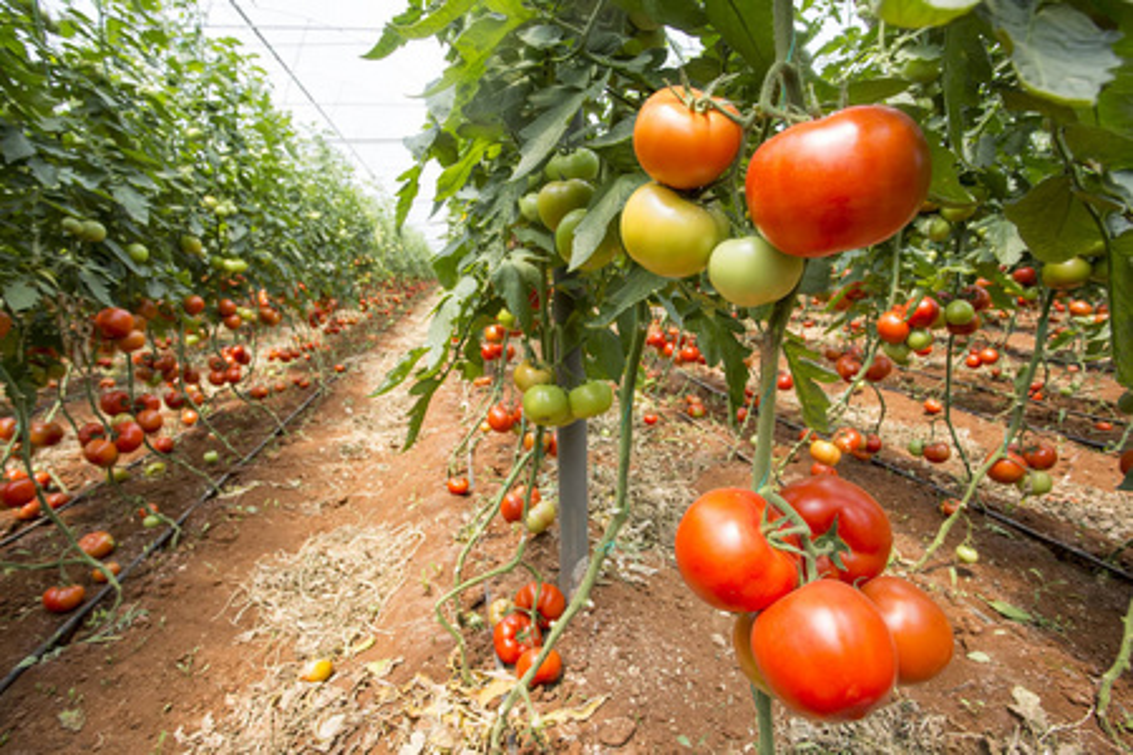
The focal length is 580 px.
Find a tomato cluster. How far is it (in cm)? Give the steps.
Location: (819, 615)
Edge pixels: (698, 499), (915, 683)
Apparent span = sqrt((915 - 698)**2 + (683 - 499)**2) = 285 px
Actual span ~ 15.2 cm
Depth = focal length * actual span / apparent span = 580 * 15.2 / 285 = 30.9 cm
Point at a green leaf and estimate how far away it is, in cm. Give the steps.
Location: (809, 383)
Edge pixels: (794, 335), (824, 434)
Apparent span = sqrt((824 - 794)**2 + (434 - 335)**2) = 103 px
Actual span ~ 8.5 cm
Depth = focal length * actual span / apparent span = 580 * 8.5 / 103 = 47.9 cm
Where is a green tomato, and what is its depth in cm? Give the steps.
Location: (668, 232)
Edge pixels: (628, 202), (706, 260)
Apparent span = sqrt((706 - 628)**2 + (260 - 202)**2) = 97 px
Actual span ~ 5.6 cm
Depth = focal length * actual span / apparent span = 580 * 5.6 / 97 = 33.5 cm
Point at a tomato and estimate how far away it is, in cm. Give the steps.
Location: (839, 182)
Edge pixels: (751, 215), (927, 147)
Apparent span = sqrt((927 - 751)**2 + (215 - 147)**2) = 189 px
Actual span ~ 8.7 cm
Depth = focal length * actual span / apparent span = 580 * 8.7 / 189 = 26.7 cm
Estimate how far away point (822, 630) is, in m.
0.282
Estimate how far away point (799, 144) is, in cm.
27.1
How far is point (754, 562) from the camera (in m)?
0.310
